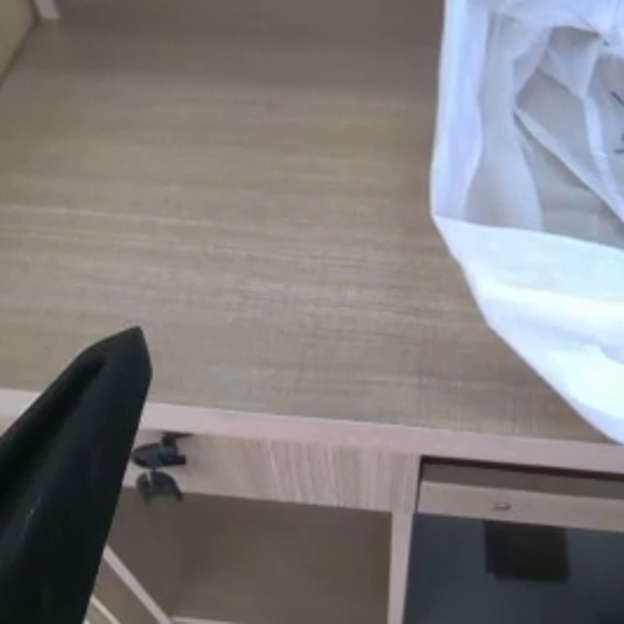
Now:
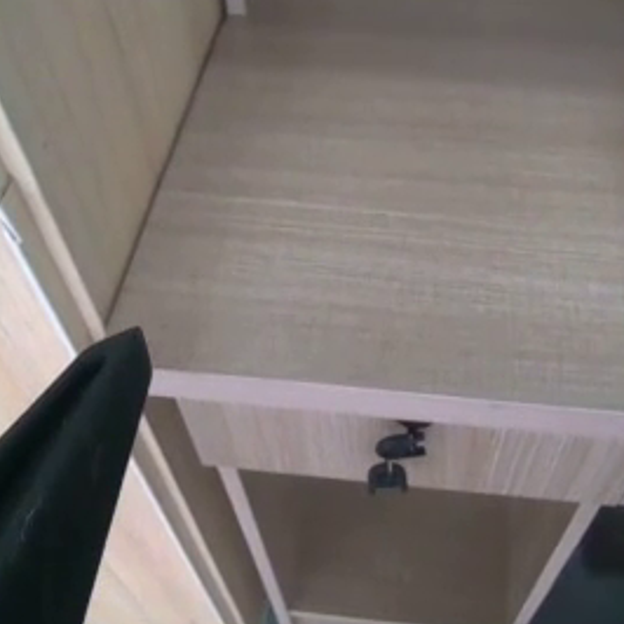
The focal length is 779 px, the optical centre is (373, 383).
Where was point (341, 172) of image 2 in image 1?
[121, 178]
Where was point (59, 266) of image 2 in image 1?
out of view
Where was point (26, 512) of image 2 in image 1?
on the gripper
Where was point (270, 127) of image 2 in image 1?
[59, 134]
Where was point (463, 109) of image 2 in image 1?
[259, 113]
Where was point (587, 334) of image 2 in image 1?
[335, 341]
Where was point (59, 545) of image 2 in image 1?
on the gripper
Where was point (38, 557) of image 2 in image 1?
on the gripper
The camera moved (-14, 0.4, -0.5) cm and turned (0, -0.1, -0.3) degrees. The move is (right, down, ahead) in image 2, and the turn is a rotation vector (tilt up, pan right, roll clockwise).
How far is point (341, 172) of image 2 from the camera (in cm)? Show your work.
Same point in image 1: (121, 178)
Lens distortion: small
Without the rotation = (121, 178) rotated by (0, 0.1, 0.3) degrees = (124, 177)
Shift in x = 124 − 341 = -217 px
Pixels from centre = 124 − 373 = -249 px
Depth = (focal length × move right − pixels from centre × move ahead) / shift = (779 × (-14) − (-249) × (-0.5)) / (-217) = (-10906 − 124.5) / (-217) = -11030.5 / (-217) = 50.8 cm
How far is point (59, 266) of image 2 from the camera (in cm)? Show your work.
Same point in image 1: out of view, so can't triangulate
Estimated depth ≈ 38.5 cm
